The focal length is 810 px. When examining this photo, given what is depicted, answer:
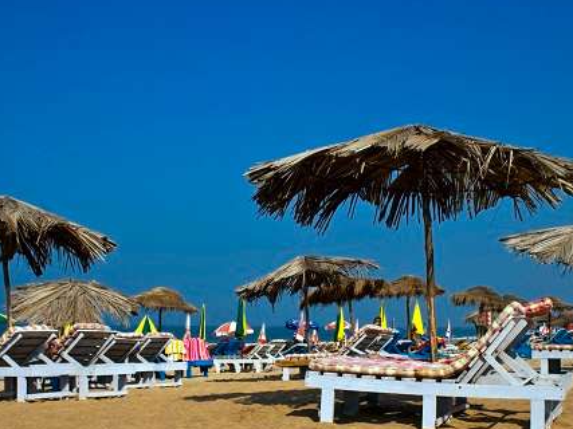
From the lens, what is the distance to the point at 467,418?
6845 millimetres

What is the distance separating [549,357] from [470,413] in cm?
536

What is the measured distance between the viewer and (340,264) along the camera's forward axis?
14.8 meters

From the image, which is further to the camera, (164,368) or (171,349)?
(171,349)

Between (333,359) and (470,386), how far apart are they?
4.15 feet

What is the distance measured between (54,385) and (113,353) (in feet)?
4.77

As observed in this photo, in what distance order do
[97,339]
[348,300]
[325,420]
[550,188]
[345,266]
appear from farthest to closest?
[348,300], [345,266], [97,339], [550,188], [325,420]

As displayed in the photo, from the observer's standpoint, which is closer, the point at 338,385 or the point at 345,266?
the point at 338,385

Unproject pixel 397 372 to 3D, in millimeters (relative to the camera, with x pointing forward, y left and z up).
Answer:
(6375, -885, -1252)

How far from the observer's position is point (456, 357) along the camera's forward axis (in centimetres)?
627

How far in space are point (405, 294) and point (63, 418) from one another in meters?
19.3

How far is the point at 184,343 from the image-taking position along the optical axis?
1632cm

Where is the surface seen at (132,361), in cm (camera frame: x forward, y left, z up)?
(1162, 221, -210)

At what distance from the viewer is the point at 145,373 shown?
12.2 metres

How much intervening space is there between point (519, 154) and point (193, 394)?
5121mm

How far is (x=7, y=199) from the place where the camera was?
1044 centimetres

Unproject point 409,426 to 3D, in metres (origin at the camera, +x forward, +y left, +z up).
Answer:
(6.35, -0.98, -1.68)

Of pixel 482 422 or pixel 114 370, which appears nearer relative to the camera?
pixel 482 422

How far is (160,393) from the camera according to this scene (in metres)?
10.6

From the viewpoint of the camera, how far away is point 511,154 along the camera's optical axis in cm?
688

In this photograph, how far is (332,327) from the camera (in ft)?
71.7

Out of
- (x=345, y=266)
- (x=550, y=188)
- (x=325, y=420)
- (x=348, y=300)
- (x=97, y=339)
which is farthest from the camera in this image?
(x=348, y=300)

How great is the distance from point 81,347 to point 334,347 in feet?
21.1
